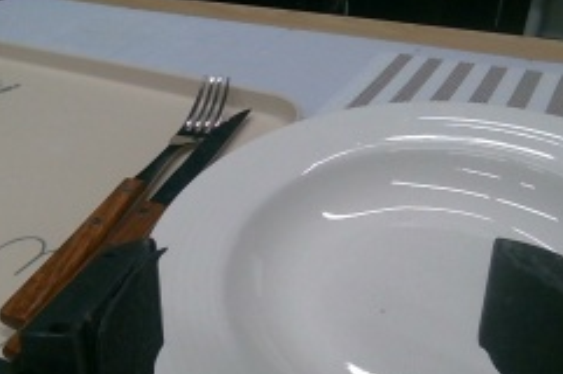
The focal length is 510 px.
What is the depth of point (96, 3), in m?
0.57
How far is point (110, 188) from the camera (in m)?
0.28
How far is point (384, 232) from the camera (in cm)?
21.9
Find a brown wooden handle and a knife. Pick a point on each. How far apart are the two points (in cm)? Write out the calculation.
Brown wooden handle: pixel (66, 260), depth ≈ 22.1 cm
Knife: pixel (115, 225), depth ≈ 23.9 cm
Offset across the image ≈ 2.3 cm
Depth offset = 23.9 − 22.1 = 1.8 cm
Distance = √(offset across the image² + depth offset²) = √(2.3² + 1.8²) = 2.9 cm
